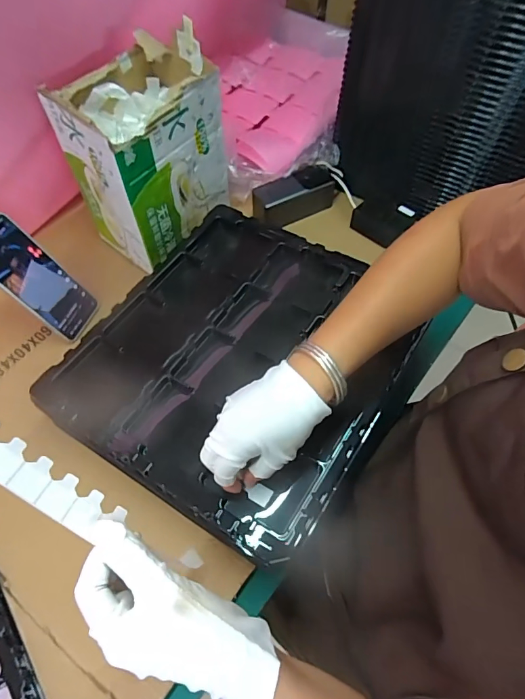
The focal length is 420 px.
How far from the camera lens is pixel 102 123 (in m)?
0.56

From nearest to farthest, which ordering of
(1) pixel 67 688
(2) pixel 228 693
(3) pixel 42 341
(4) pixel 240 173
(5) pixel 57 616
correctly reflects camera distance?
(2) pixel 228 693 < (1) pixel 67 688 < (5) pixel 57 616 < (3) pixel 42 341 < (4) pixel 240 173

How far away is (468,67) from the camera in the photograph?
78.1cm

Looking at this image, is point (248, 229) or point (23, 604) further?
point (248, 229)

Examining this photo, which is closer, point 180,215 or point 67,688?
point 67,688

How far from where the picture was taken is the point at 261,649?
0.793ft

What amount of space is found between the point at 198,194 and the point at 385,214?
0.29 meters

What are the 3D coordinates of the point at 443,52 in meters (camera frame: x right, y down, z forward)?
(0.298, -0.485, 0.756)

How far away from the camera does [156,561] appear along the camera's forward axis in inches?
9.90

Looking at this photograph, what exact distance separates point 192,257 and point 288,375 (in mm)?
279

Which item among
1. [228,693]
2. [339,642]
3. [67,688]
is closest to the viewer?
[228,693]

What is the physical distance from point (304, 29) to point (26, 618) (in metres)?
1.09

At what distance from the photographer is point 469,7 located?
690 mm

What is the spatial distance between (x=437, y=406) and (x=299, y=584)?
365 mm

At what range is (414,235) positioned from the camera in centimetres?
40.8

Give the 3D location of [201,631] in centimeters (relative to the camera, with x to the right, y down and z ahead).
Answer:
(-3.7, 17.1, 23.5)

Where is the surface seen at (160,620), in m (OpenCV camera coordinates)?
(-0.062, 0.165, 0.235)

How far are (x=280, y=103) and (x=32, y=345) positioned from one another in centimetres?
62.4

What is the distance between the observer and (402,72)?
2.563ft

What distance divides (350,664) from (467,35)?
3.024 ft

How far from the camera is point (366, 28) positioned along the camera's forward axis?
2.280 feet

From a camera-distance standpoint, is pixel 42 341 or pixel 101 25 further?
pixel 101 25

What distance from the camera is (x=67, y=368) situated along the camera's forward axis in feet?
1.56
